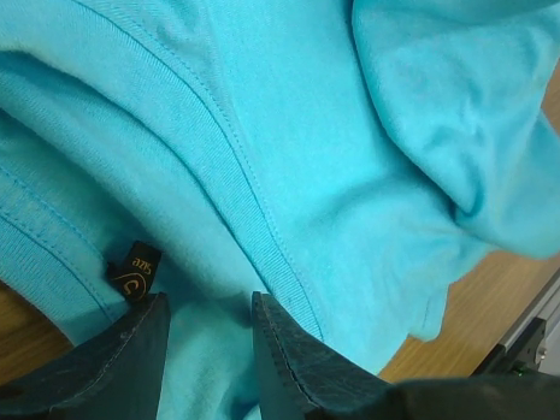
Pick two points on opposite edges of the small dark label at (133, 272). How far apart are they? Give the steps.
Actual span ~ 1.6 cm
Edges: (116, 289), (158, 250)
Apparent span = sqrt((158 - 116)**2 + (289 - 250)**2) = 57 px
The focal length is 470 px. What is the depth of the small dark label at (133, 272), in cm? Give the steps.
Distance = focal length * actual span / apparent span = 470 * 1.6 / 57 = 13.2 cm
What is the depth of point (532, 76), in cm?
20.9
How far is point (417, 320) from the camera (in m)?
0.252
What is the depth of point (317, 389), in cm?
7.3
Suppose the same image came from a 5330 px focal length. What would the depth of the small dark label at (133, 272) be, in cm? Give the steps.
Distance = focal length * actual span / apparent span = 5330 * 1.6 / 57 = 149.6 cm
